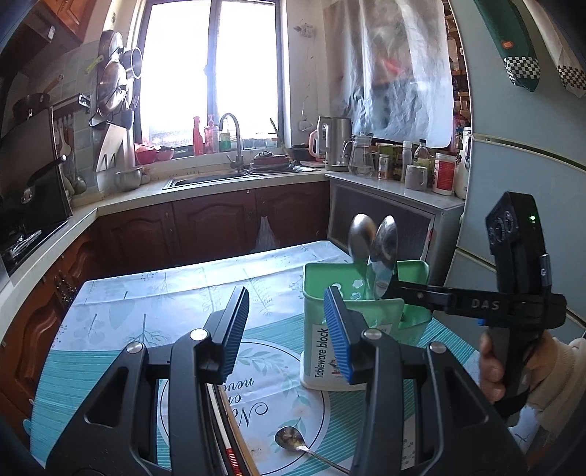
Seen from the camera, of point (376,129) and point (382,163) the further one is point (376,129).
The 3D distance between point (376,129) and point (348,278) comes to 115 cm.
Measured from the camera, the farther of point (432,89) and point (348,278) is point (432,89).
